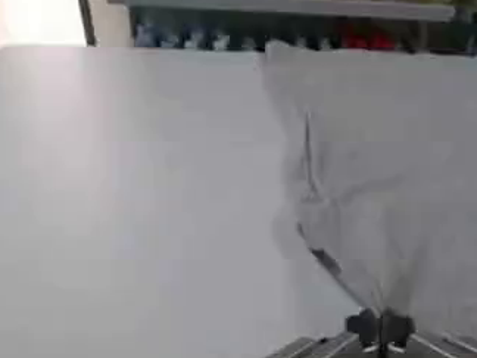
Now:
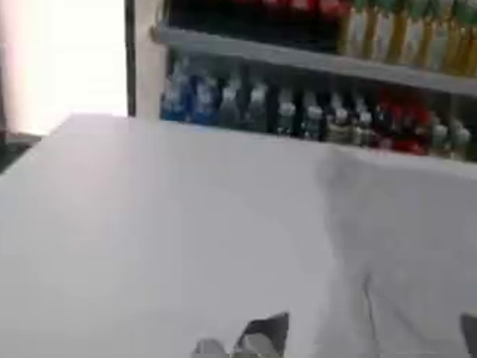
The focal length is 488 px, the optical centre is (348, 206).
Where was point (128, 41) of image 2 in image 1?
[82, 1]
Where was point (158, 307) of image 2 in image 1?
[70, 169]
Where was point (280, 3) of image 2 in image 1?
out of view
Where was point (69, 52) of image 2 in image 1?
[37, 30]
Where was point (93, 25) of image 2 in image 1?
[55, 0]
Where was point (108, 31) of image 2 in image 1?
[71, 5]
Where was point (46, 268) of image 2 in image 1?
out of view
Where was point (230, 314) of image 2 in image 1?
[136, 171]
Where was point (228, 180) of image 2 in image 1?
[153, 83]
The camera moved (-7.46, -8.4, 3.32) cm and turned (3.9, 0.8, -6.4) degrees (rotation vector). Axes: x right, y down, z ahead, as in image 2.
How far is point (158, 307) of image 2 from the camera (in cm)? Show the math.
Same point in image 1: (70, 169)
Lens distortion: small
Without the rotation = (70, 169) rotated by (-3.9, -0.8, 6.4) degrees = (66, 171)
Shift in y = 171 - 307 = -136 px
Pixels from centre = 171 - 206 = -35 px
Depth = (focal length · move down - pixels from centre · move ahead) / shift = (488 · (-8.4) - (-35) · 3.32) / (-136) = (-4099.2 - (-116.2)) / (-136) = -3983 / (-136) = 29.3 cm
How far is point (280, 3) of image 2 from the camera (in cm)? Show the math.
Same point in image 1: out of view, so can't triangulate
Depth ≈ 115.2 cm
